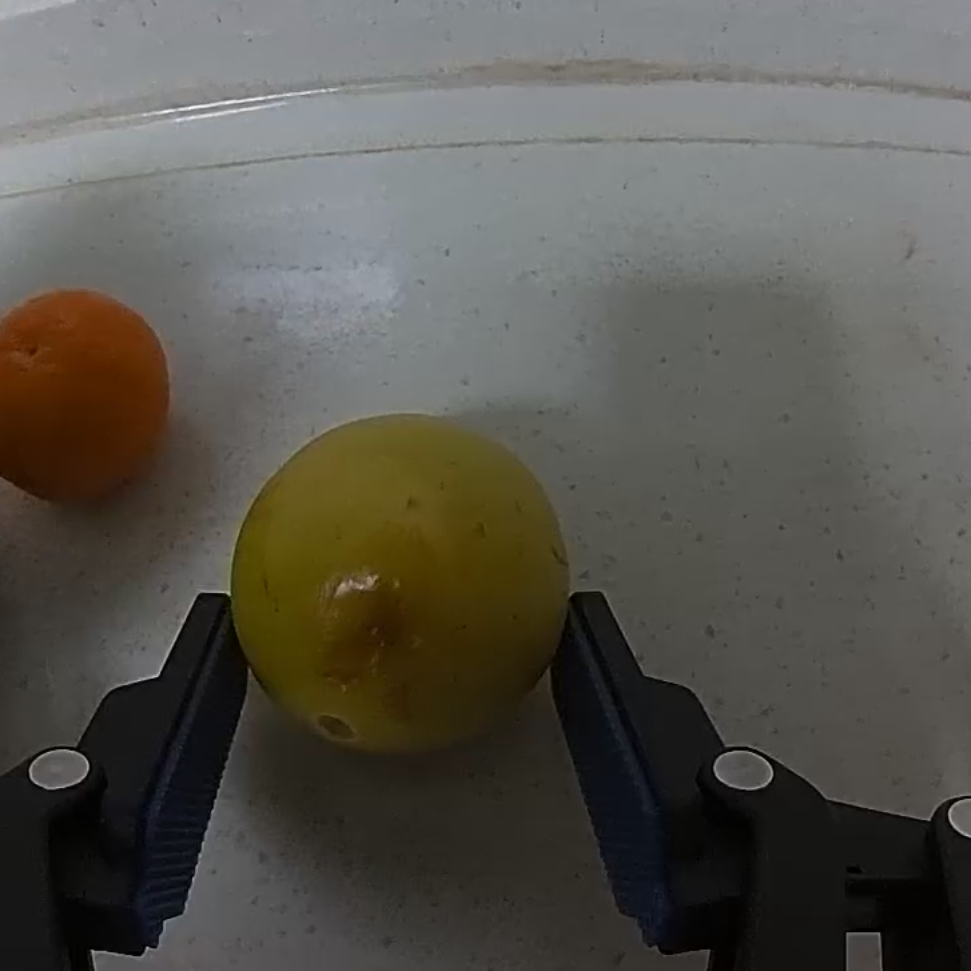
Query: To make the yellow-green fruit located at 397,572 as far from the camera as the small orange located at 70,379, which way would the yellow-green fruit located at 397,572 need to move, toward the camera or away from the camera?
Result: away from the camera
Query: After a quarter turn clockwise, is the small orange located at 70,379 above or below the yellow-green fruit located at 397,572?
Result: above
Query: To carry something from the small orange located at 70,379 over to the yellow-green fruit located at 397,572, which direction in the camera image does the arm travel, right or left?
Result: right
Query: A caption banner slides in from one edge of the photo. From which edge, bottom or top, must it come to cover the yellow-green fruit located at 397,572 before the small orange located at 70,379?
Result: bottom
